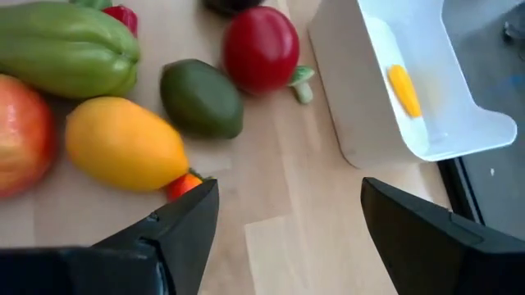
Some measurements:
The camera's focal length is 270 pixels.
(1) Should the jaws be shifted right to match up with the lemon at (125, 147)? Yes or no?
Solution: No
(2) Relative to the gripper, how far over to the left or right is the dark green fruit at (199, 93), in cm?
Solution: 5.5 cm left to line up with the dark green fruit at (199, 93).
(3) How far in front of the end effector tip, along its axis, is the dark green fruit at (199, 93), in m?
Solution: 0.097 m ahead.
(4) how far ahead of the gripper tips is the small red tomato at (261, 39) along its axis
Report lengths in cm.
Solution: About 12.9 cm along the axis.
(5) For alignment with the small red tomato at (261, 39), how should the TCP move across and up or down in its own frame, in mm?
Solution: The sideways and vertical offset from the gripper's axis to the small red tomato at (261, 39) is 11 mm left and 62 mm up.
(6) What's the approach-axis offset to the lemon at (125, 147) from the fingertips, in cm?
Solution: Still 5.3 cm.
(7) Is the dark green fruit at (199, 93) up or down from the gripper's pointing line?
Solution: To aim directly at the dark green fruit at (199, 93), the end effector must shift, in its own frame, up.
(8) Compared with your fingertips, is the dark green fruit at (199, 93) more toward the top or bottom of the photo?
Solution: The dark green fruit at (199, 93) is nearer the top of the photo than the fingertips.
